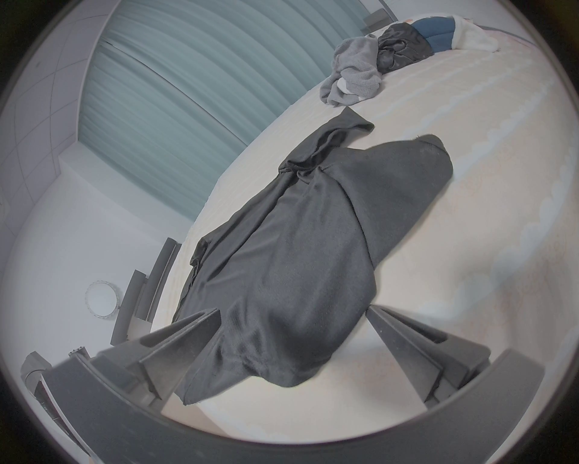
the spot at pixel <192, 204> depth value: 211 centimetres
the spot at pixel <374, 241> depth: 10 centimetres
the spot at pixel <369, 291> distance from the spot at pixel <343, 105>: 38 centimetres
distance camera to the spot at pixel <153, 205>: 192 centimetres
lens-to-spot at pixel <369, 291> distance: 9 centimetres
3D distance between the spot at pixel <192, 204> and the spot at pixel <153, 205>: 67 centimetres
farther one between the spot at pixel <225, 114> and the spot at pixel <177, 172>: the spot at pixel <177, 172>
